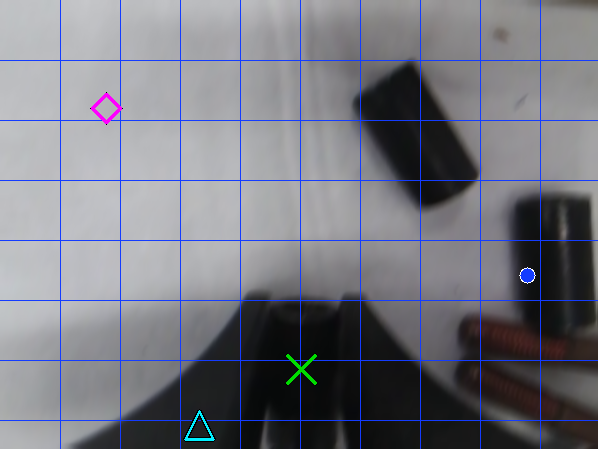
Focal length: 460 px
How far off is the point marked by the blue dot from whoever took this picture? About 0.124 m.
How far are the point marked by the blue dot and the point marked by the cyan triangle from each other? About 0.096 m.
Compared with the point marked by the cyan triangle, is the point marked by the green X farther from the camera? Yep.
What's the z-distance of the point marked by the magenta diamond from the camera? About 0.114 m.
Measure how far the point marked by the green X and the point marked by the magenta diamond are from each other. About 0.078 m.
